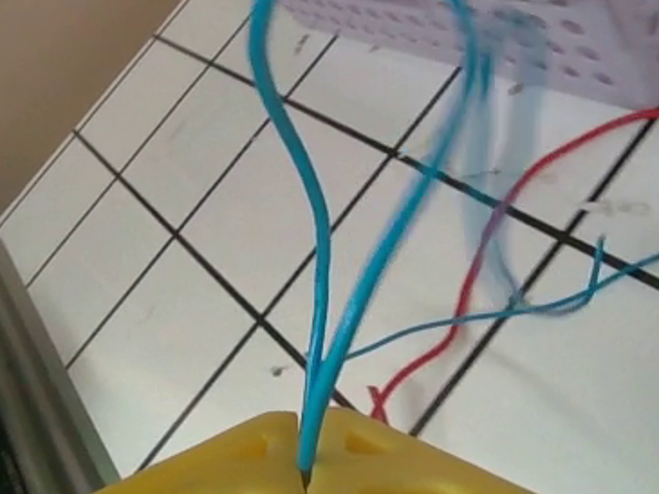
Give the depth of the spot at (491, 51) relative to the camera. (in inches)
It's 11.7 in away.
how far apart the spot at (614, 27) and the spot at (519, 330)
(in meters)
approx 0.107 m
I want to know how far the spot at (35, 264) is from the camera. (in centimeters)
It's roughly 48.4 cm from the lens.
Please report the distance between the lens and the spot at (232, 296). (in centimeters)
Depth: 35.3 cm.
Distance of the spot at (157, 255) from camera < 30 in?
yep
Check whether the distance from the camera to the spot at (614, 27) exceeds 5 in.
yep
